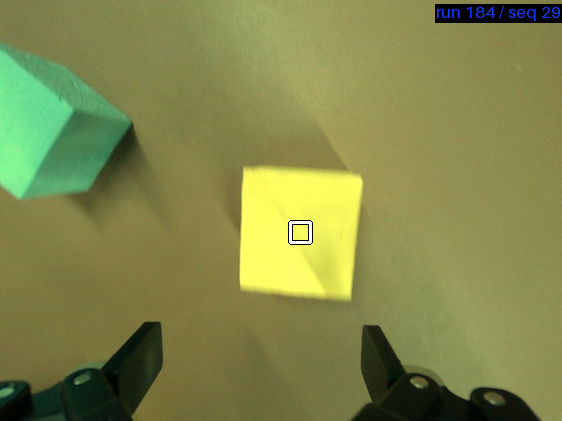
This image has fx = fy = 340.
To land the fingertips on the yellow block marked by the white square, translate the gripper 1 inch to the right, 2 inches up and 1 inch forward.
